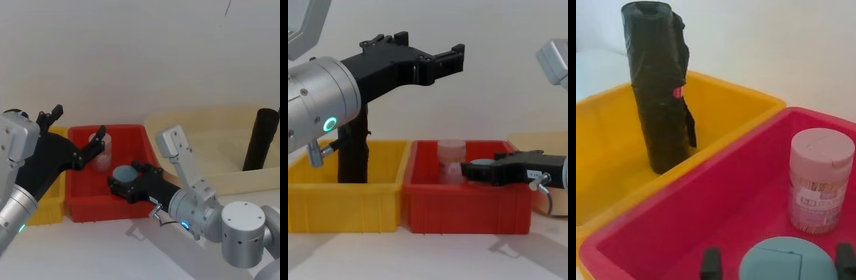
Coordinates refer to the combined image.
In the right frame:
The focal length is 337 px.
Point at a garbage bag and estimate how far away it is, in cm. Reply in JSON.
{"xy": [657, 82], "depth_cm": 29.5}
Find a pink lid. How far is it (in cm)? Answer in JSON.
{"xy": [822, 152], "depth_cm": 25.3}
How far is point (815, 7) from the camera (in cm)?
36.3
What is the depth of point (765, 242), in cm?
17.9
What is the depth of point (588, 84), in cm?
54.9
